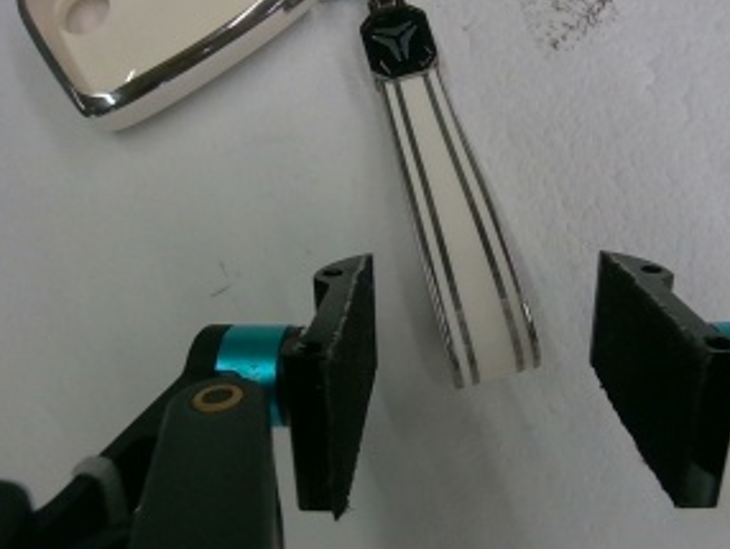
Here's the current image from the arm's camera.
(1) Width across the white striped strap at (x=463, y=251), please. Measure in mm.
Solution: My estimate is 17 mm.
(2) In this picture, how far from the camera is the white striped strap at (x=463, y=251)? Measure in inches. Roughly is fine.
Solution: It's about 5 in away.
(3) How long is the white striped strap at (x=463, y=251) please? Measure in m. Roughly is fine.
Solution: It comes to about 0.07 m.
